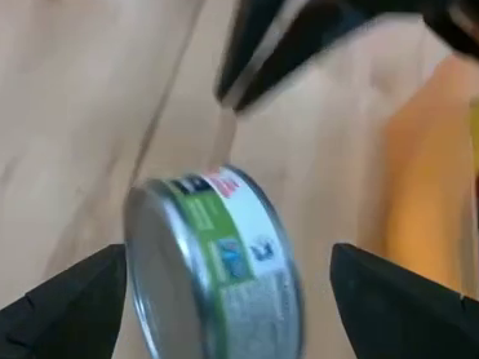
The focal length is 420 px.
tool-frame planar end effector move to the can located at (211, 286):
Left 6mm, down 10mm
